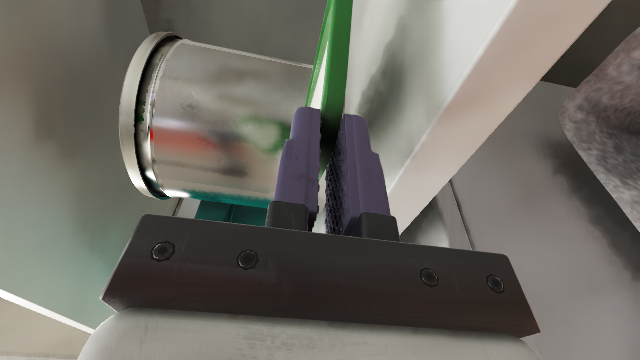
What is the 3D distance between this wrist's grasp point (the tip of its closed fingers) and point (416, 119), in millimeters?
50

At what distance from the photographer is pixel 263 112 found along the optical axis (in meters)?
0.324

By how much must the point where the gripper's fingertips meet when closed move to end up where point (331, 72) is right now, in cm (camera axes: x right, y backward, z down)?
(0.3, 1.3, -2.8)

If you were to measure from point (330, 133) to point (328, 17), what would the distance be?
8.5 cm

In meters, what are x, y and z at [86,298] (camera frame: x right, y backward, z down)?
(-0.440, -0.522, 0.224)

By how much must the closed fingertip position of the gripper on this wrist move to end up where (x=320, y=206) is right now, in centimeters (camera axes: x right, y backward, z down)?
(-0.1, -25.5, 5.4)

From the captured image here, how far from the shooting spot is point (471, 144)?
5.24 inches

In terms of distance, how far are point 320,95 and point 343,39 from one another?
0.031 m

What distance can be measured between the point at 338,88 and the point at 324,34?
7.9cm

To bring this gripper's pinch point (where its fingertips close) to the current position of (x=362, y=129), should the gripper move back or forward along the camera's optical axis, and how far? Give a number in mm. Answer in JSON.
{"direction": "back", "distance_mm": 20}

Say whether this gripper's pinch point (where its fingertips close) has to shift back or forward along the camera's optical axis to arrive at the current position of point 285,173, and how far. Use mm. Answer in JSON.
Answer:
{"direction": "back", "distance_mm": 42}

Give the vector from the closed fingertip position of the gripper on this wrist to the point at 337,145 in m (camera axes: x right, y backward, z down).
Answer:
(0.006, 0.009, 0.002)

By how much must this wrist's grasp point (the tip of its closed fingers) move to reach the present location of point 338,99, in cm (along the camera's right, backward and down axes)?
(0.6, 1.4, -1.7)

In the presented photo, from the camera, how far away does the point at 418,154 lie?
0.140m

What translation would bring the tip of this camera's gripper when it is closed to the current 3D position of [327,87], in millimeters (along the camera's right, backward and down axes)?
(1, 14, -22)

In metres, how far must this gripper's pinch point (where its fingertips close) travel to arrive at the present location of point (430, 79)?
0.060

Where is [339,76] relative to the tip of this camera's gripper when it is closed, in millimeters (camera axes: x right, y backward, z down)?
(7, 12, -27)

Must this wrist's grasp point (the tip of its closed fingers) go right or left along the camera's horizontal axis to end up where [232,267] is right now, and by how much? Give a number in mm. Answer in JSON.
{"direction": "left", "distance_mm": 21}

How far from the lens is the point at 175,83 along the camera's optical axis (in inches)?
12.34

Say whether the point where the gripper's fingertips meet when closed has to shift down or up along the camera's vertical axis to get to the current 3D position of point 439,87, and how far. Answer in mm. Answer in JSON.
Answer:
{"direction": "up", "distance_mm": 24}
